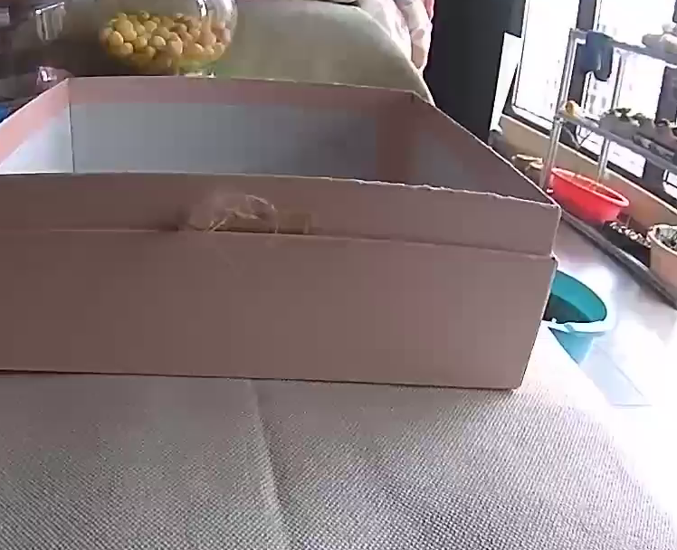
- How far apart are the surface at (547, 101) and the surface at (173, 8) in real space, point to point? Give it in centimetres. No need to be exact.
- 322 centimetres.
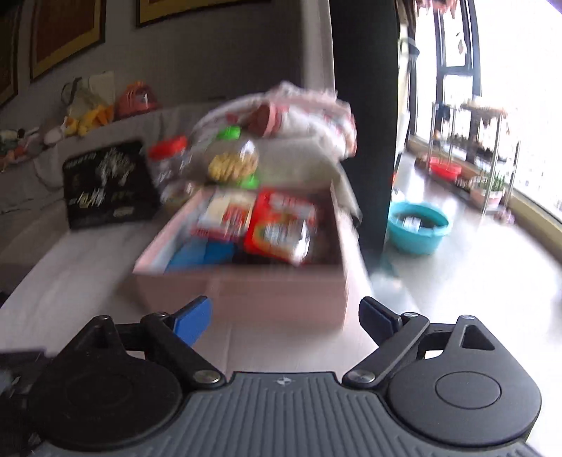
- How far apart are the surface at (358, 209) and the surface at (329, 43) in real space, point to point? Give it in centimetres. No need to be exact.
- 71 centimetres.
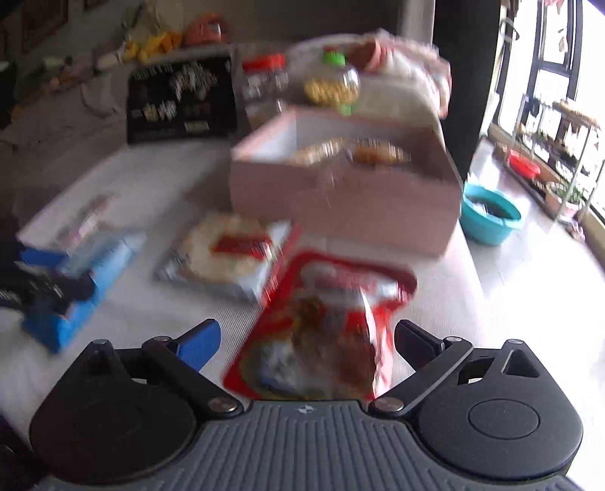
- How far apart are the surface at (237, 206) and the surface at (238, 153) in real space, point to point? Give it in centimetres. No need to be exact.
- 5 centimetres.
